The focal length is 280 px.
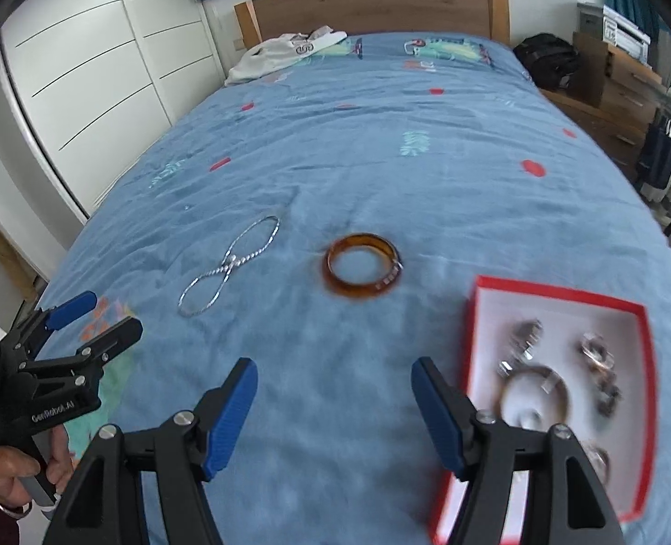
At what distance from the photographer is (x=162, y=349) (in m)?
0.261

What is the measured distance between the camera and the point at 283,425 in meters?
0.198

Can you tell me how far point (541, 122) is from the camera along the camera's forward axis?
46.1cm

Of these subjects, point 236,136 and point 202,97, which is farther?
point 202,97

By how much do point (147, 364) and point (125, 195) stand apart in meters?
0.524

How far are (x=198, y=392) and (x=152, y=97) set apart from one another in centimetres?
152.0

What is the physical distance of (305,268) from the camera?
0.284m

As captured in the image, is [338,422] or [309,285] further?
[309,285]

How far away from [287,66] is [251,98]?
1.376 feet

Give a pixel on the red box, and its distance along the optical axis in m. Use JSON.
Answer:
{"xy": [564, 295], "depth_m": 0.186}

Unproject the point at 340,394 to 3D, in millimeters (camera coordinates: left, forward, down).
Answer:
(-4, 206, 95)

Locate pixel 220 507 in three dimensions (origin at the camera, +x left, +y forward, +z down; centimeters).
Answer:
(9.5, 15.6, 19.1)

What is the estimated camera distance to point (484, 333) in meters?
0.214

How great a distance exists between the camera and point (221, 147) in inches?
21.10

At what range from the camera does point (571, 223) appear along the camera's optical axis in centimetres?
26.3

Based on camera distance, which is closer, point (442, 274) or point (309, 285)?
point (442, 274)

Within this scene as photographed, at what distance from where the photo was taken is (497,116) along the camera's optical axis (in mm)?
471

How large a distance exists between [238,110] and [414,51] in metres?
0.779
